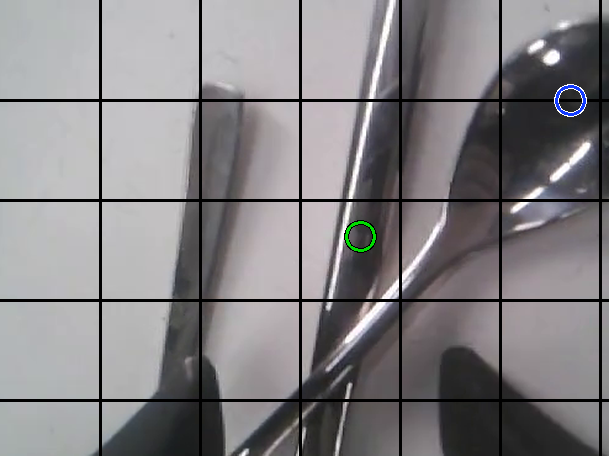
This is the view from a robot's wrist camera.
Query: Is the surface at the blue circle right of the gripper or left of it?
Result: right
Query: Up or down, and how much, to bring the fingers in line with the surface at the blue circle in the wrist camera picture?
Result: up by 0.062 meters
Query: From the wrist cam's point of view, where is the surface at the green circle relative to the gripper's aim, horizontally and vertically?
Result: right by 0.009 meters, then up by 0.035 meters
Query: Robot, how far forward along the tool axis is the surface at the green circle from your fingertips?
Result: 0.018 meters
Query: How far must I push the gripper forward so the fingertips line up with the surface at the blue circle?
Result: 0.013 meters
